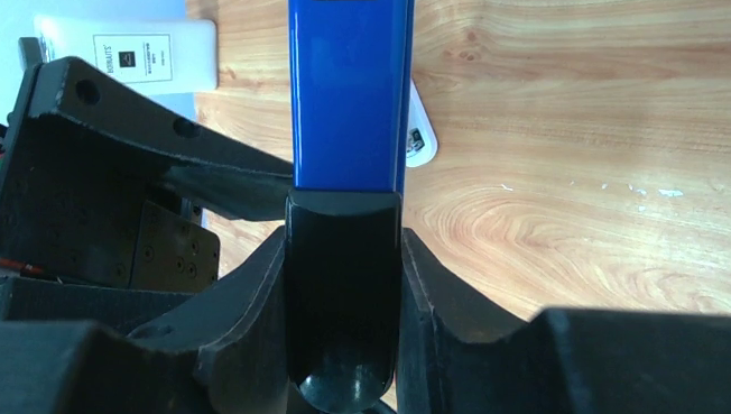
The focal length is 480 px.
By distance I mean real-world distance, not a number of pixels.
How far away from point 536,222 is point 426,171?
7.9 centimetres

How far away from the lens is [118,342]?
0.04 metres

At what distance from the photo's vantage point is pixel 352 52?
0.349 ft

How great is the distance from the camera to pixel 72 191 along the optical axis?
142mm

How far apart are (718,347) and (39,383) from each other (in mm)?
47

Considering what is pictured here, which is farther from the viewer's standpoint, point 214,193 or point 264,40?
point 264,40

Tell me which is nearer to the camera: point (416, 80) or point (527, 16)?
point (527, 16)

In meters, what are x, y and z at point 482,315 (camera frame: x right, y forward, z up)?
(0.019, 0.083, -0.018)

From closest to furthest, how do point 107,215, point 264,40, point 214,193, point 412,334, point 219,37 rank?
point 412,334, point 107,215, point 214,193, point 264,40, point 219,37

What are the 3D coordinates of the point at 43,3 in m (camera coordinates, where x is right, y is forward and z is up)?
(-0.360, 0.504, 0.227)

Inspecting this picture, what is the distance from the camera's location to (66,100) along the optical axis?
0.13 metres

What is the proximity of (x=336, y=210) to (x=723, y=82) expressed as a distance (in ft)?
0.55

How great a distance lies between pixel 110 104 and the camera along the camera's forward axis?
0.463ft

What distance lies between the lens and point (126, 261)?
0.16 metres

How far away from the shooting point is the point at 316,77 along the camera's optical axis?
0.354 ft

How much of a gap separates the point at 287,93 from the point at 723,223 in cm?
32.3

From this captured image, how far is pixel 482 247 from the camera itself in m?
0.29

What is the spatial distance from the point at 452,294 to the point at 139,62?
457mm

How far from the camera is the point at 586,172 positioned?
0.23 m

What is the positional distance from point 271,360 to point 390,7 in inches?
3.23

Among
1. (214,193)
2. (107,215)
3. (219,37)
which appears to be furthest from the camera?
(219,37)

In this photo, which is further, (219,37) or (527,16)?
(219,37)

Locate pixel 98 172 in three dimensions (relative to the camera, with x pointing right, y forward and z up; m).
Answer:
(-0.087, 0.152, 0.011)
